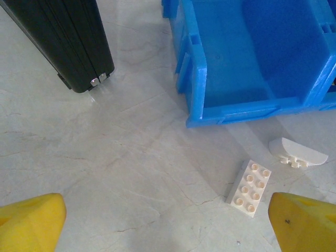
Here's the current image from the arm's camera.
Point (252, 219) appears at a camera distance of 26.5 centimetres.
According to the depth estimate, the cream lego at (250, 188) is 25.6 centimetres from the camera.
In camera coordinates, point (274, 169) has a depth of 28.5 centimetres.
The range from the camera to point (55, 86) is 29.1 centimetres.
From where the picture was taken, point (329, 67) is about 20.9 centimetres away.
